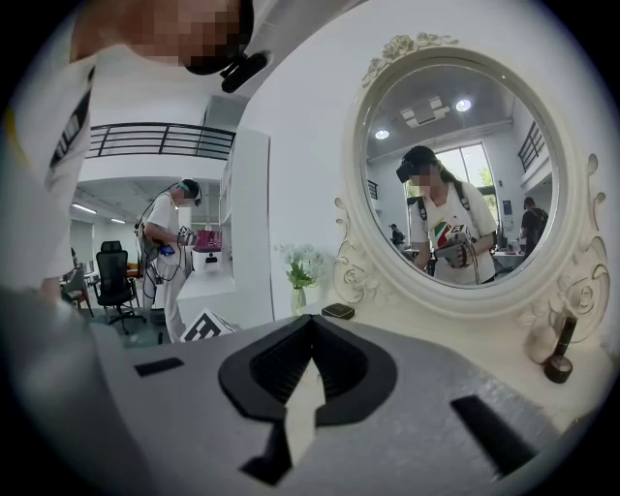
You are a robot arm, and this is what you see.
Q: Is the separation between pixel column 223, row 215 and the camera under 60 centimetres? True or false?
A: false
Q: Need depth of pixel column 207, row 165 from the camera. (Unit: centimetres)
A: 251.3 centimetres
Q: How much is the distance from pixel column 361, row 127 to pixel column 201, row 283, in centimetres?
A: 134.5 centimetres
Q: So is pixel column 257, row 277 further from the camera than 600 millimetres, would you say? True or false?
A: true
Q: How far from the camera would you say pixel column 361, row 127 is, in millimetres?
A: 340 millimetres
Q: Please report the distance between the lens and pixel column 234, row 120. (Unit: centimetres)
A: 308.8 centimetres
